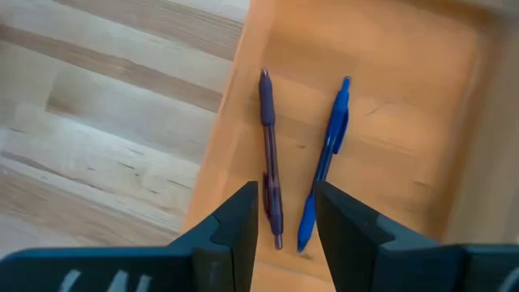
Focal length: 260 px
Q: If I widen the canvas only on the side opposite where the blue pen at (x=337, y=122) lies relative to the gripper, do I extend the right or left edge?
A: left
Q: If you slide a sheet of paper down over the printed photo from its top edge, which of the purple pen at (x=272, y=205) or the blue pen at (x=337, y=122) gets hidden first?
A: the blue pen
